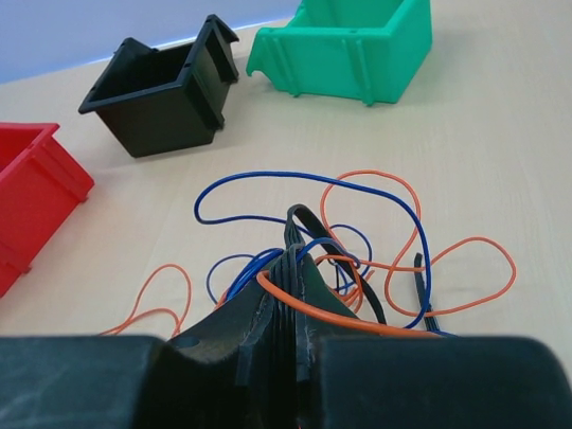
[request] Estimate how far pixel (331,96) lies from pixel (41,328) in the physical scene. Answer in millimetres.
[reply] 340mm
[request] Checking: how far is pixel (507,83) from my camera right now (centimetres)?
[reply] 36.1cm
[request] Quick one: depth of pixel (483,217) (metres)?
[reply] 0.285m
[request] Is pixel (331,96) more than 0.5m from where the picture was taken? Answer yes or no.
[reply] no
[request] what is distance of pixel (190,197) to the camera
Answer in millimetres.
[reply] 401mm
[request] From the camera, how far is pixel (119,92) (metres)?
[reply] 0.465m
